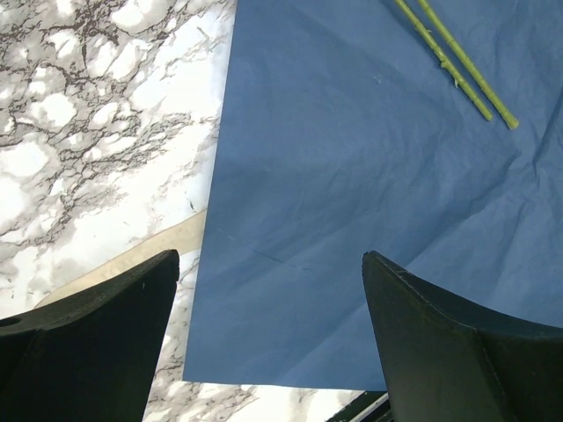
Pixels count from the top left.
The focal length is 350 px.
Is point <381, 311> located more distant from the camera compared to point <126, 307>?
yes
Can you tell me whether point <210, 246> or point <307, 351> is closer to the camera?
Point <210, 246> is closer to the camera.
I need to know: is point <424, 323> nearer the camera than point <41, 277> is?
yes
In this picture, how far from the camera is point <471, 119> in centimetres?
Roughly 27.5 cm.
